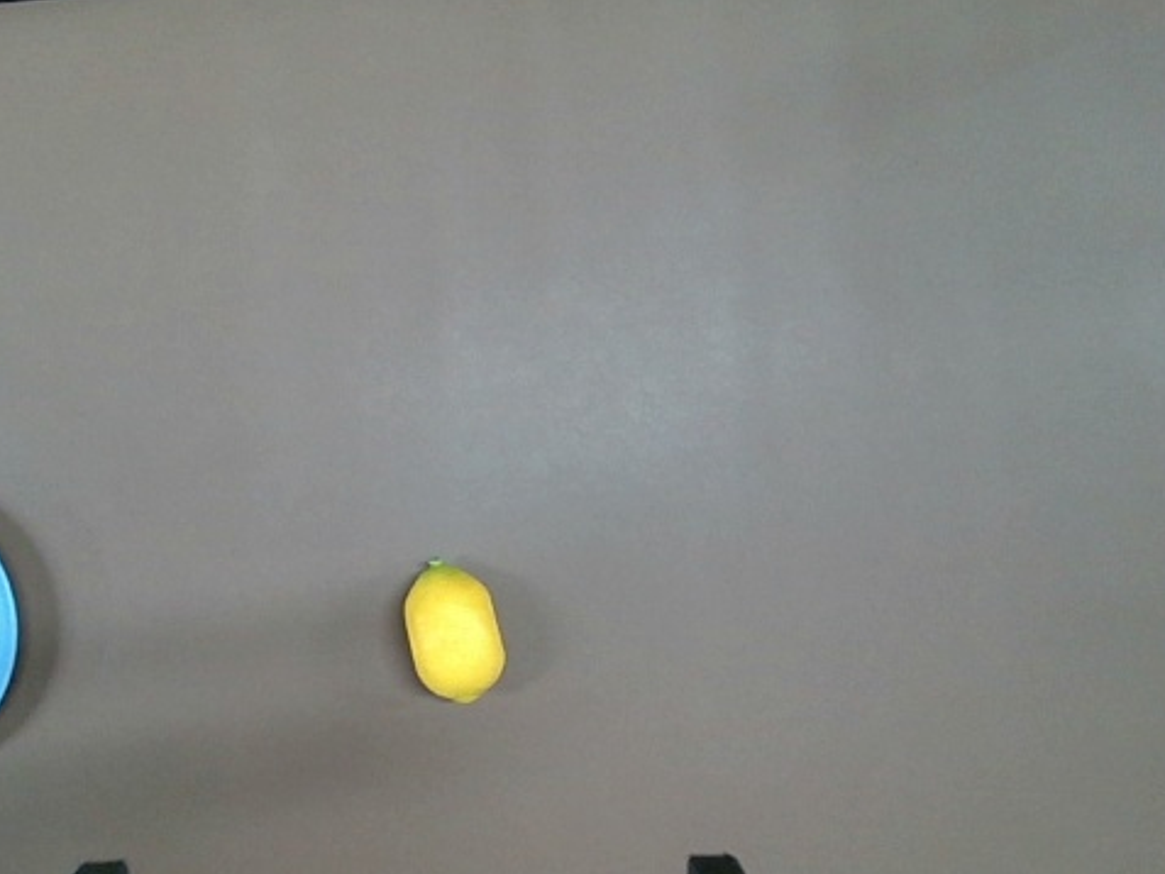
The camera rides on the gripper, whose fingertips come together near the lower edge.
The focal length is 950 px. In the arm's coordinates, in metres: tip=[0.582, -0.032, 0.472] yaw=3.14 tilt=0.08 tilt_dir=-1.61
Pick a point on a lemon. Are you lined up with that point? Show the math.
Lemon: pixel (450, 613)
Where the gripper would land: (449, 601)
Gap right in the image ≈ 0.000 m
Gap up in the image ≈ -0.008 m
Image right, in the arm's axes = (cos(yaw), sin(yaw)) = (cos(3.14), sin(3.14)) = (-1.000, 0.002)
Image up, in the arm's axes = (-sin(yaw), cos(yaw)) = (-0.002, -1.000)
Move = gap right · image right + gap up · image up = 0.000 · (-1.000, 0.002) + (-0.008) · (-0.002, -1.000) = (0.000, 0.008) m
Target = tip + move = (0.582, -0.032) + (0.000, 0.008) = (0.582, -0.024) m
Length of the move = √(0.000² + 0.008²) = 0.008 m
Lined up (within 0.02 m)? 0.008 < 0.02, so yes
